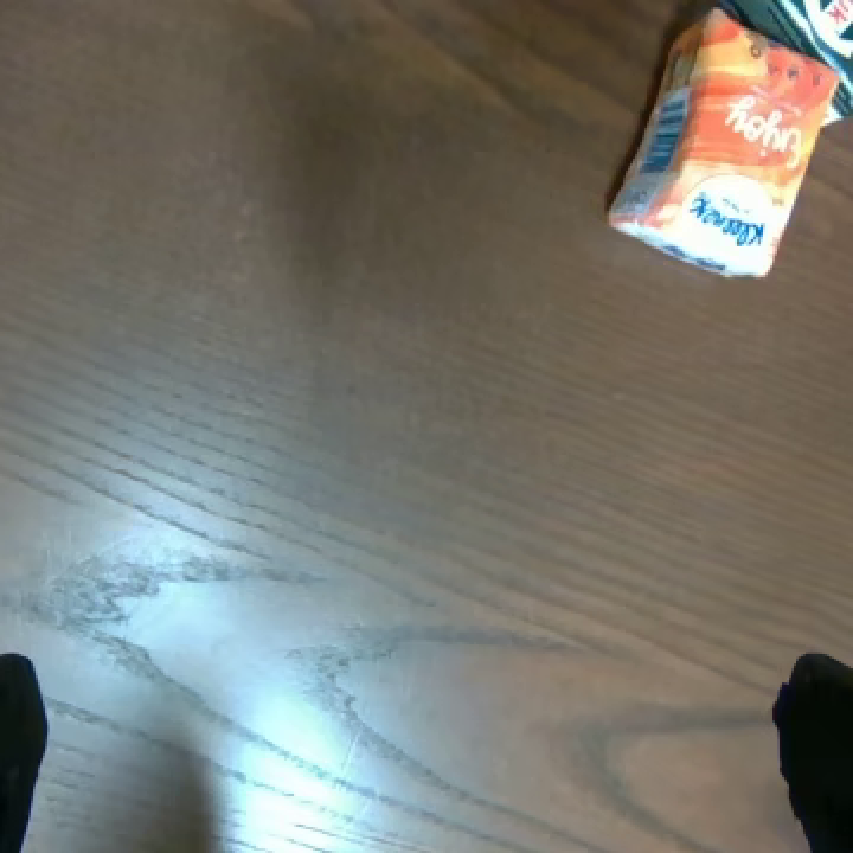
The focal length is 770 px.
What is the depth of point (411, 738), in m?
0.298
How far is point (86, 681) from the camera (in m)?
0.275
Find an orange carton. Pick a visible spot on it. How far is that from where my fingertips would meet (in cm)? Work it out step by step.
Where the fingertips would meet: pixel (394, 700), depth ≈ 9.5 cm
Orange carton: pixel (707, 200), depth ≈ 25.1 cm
Ahead = object depth - fingertip depth = 25.1 - 9.5 = 15.6 cm
Right of the fingertips ≈ 10.1 cm
Down from the fingertips ≈ -10.8 cm
Distance = √(ahead² + right² + down²) = √(15.6² + 10.1² + (-10.8)²) = 21.5 cm
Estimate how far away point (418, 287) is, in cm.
27.4
